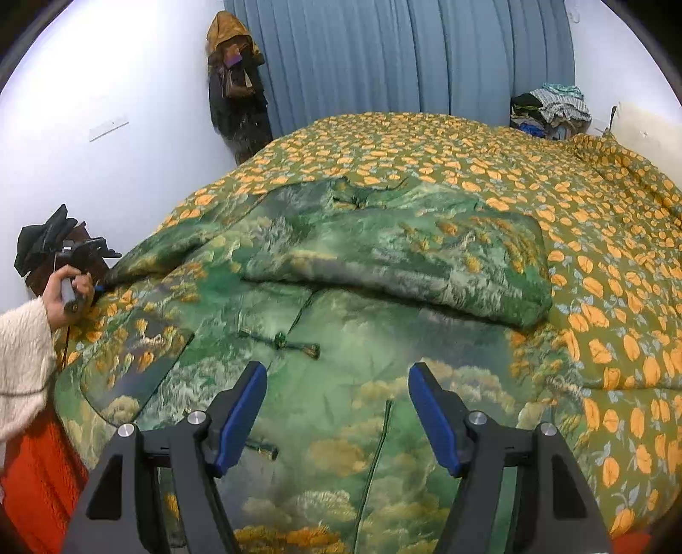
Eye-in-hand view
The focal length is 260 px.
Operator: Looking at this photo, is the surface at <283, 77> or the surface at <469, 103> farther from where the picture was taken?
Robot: surface at <283, 77>
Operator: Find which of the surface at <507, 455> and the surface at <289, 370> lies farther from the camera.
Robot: surface at <289, 370>
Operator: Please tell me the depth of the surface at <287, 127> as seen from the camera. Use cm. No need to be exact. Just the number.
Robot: 223
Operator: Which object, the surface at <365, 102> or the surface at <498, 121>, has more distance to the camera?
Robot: surface at <365, 102>
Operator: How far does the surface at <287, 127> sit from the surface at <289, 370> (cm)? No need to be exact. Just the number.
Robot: 272
